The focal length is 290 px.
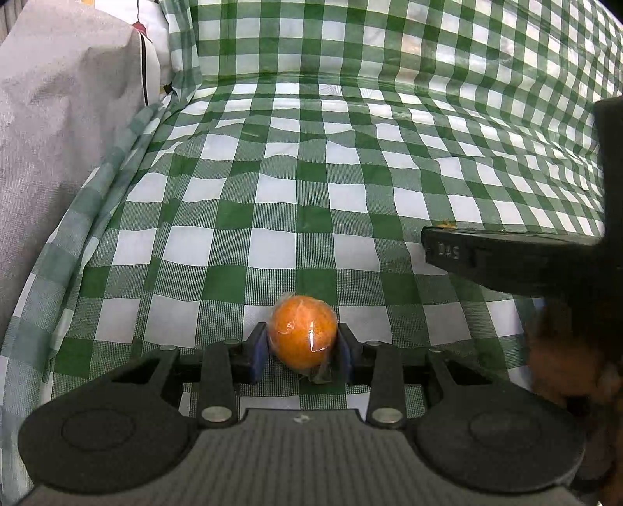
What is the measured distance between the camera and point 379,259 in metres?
0.21

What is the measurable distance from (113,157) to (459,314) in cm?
32.1

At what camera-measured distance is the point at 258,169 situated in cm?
24.9

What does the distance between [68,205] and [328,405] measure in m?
0.24

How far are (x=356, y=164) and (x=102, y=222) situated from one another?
23.4 centimetres

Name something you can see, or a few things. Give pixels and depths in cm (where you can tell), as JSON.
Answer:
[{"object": "grey bag", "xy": [58, 116]}, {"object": "green checked cloth", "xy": [312, 174], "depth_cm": 25.3}, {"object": "orange", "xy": [304, 330], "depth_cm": 13.1}]

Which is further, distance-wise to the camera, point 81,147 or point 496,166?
point 496,166

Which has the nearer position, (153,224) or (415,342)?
(415,342)

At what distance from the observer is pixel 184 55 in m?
0.29

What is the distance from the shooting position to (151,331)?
0.16m

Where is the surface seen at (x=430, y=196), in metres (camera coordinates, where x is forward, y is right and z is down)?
(0.257, 0.122, -0.061)

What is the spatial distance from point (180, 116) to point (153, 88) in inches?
2.30

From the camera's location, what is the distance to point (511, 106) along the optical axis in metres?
0.39

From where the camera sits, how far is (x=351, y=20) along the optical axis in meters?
0.31

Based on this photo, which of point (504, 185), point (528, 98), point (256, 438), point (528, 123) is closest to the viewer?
point (256, 438)

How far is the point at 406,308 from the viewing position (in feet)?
0.63

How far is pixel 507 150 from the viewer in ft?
1.09

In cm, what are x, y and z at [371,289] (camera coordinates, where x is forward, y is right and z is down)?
(19.7, 4.7, 2.1)
